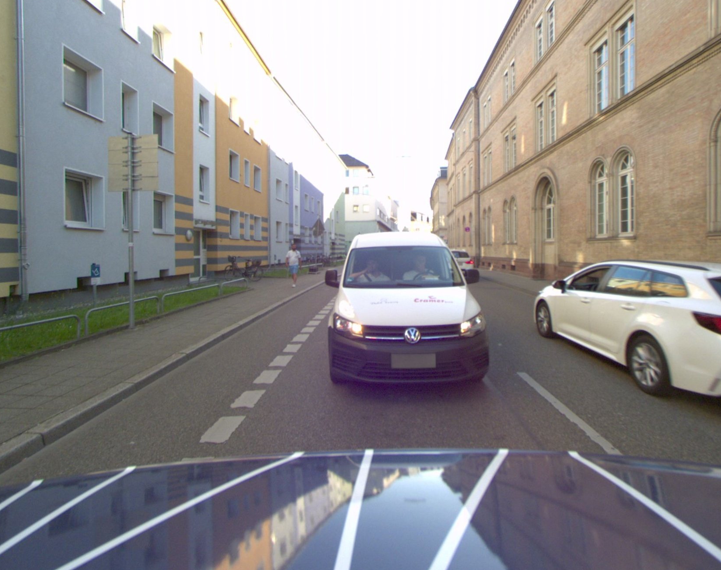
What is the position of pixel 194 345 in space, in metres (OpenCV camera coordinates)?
(-2.81, 0.99, 6.95)

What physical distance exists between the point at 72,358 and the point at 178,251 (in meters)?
8.46

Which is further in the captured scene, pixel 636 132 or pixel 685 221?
pixel 636 132

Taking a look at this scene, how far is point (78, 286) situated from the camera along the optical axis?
9947 mm

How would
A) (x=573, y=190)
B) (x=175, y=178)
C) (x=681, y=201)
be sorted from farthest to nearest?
(x=573, y=190), (x=175, y=178), (x=681, y=201)

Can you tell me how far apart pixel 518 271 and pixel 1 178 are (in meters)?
20.8

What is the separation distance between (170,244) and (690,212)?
1476cm

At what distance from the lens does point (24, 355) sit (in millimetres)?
5753

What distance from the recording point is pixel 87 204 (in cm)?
1012

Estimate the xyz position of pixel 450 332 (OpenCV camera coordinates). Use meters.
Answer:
(0.90, 0.46, 3.98)

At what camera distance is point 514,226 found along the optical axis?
22807 millimetres

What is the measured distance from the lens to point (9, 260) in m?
7.82

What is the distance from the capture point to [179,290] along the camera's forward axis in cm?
1410

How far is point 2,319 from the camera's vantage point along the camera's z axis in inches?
310

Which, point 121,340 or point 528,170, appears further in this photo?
point 528,170

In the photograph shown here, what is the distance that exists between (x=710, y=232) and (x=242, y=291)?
1314 cm

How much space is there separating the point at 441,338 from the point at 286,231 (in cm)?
2451

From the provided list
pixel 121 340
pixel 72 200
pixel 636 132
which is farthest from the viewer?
pixel 636 132

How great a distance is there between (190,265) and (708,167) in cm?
1536

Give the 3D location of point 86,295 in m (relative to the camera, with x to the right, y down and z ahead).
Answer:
(-6.76, 0.23, 10.04)

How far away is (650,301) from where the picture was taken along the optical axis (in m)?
4.80

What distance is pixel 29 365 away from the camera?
17.9 feet
